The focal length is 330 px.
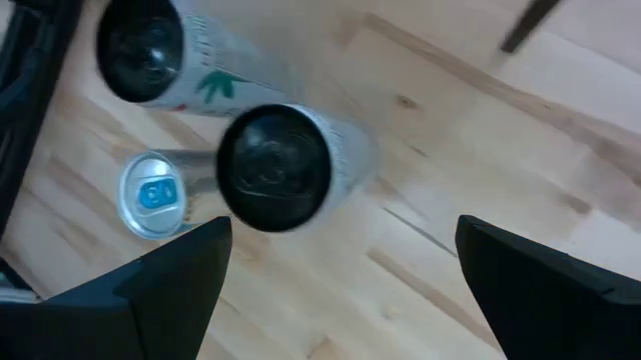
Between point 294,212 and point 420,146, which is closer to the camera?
point 294,212

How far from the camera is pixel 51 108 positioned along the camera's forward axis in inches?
16.00

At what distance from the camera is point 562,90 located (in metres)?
0.230

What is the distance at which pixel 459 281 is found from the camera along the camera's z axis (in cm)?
26.3

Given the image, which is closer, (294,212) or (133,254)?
(294,212)

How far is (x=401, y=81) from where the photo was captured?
0.266 m

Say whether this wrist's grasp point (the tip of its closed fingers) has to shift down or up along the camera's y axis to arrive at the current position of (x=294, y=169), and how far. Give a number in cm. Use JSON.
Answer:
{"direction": "up", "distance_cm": 2.2}

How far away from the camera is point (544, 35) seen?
230mm

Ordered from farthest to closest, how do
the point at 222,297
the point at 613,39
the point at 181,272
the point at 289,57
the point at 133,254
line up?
the point at 133,254 → the point at 222,297 → the point at 289,57 → the point at 613,39 → the point at 181,272

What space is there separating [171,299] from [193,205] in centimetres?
12.4

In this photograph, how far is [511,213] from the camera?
0.247 meters

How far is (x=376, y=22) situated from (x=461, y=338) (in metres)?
0.273

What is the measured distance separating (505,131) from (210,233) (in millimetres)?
238

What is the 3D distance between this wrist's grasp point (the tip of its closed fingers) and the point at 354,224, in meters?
0.182

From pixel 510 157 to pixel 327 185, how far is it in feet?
0.600

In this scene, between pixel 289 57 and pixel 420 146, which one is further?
pixel 289 57

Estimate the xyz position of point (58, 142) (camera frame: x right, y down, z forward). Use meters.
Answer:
(-0.330, -0.045, 0.408)

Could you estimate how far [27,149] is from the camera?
0.421 meters

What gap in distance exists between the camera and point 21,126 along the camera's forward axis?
0.405 meters

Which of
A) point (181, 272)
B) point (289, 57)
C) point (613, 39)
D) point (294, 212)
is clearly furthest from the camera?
point (289, 57)

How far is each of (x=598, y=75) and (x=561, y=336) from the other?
0.232 m

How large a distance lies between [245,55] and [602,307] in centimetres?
19.1

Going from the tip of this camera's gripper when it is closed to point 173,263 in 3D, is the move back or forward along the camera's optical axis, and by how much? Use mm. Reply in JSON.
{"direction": "back", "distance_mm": 40}

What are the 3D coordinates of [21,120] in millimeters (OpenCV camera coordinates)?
(-371, -72, 401)

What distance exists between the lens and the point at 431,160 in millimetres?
263

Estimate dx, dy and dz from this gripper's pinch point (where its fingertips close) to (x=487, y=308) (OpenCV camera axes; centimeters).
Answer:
(4.1, 2.1, -1.3)

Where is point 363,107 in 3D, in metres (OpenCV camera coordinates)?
(0.040, -0.060, 0.278)
